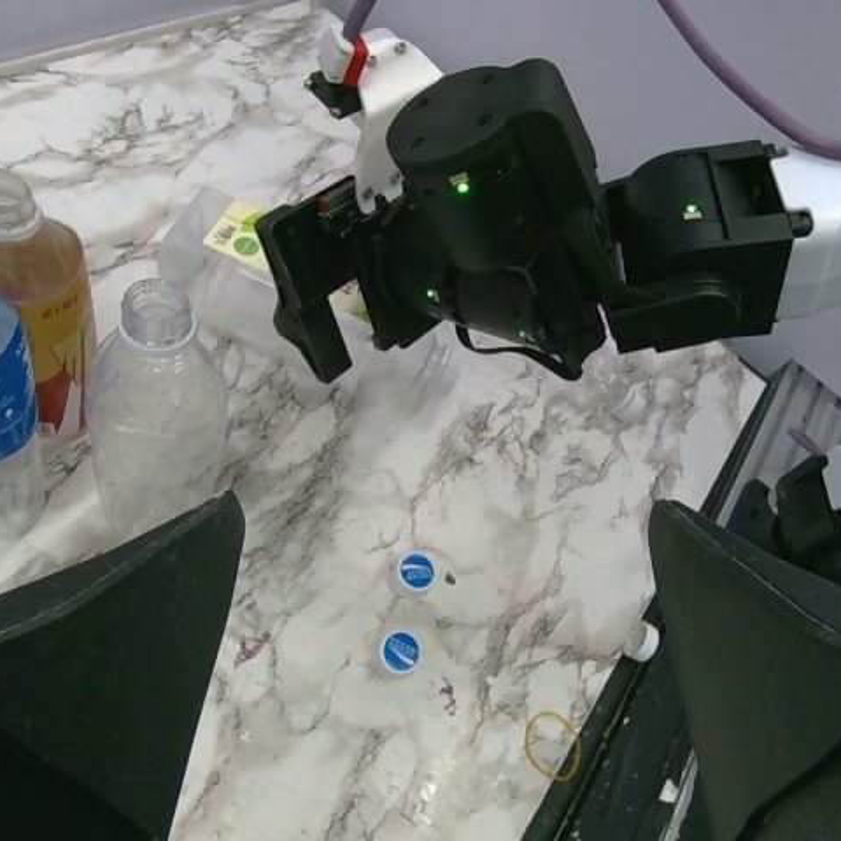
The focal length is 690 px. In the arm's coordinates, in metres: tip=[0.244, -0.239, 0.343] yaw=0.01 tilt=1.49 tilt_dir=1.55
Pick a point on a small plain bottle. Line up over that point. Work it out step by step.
Small plain bottle: at (156, 403)
Spot straight below the gripper: (250, 760)
Error right in the image: about -0.085 m
Error up in the image: about 0.118 m
Image right, in the arm's axes = (cos(yaw), sin(yaw)) = (cos(0.01), sin(0.01)) = (1.000, 0.010)
Image up, in the arm's axes = (-sin(yaw), cos(yaw)) = (-0.010, 1.000)
Move = error right * image right + error up * image up = -0.085 * (1.000, 0.010) + 0.118 * (-0.010, 1.000) = (-0.086, 0.117) m
Target = tip + move = (0.244, -0.239) + (-0.086, 0.117) = (0.158, -0.122) m
Distance to move = sqrt((-0.086)^2 + 0.117^2) = 0.145 m
Lined up to begin with (within 0.02 m)? 0.145 >= 0.02, so no
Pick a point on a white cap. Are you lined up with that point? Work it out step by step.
White cap: at (642, 640)
Spot straight below the gripper: (250, 760)
Error right in the image: about 0.279 m
Error up in the image: about 0.102 m
Image right, in the arm's axes = (cos(yaw), sin(yaw)) = (cos(0.01), sin(0.01)) = (1.000, 0.010)
Image up, in the arm's axes = (-sin(yaw), cos(yaw)) = (-0.010, 1.000)
Move = error right * image right + error up * image up = 0.279 * (1.000, 0.010) + 0.102 * (-0.010, 1.000) = (0.278, 0.105) m
Target = tip + move = (0.244, -0.239) + (0.278, 0.105) = (0.522, -0.134) m
Distance to move = sqrt(0.278^2 + 0.105^2) = 0.297 m
Lined up (within 0.02 m)? 0.297 >= 0.02, so no
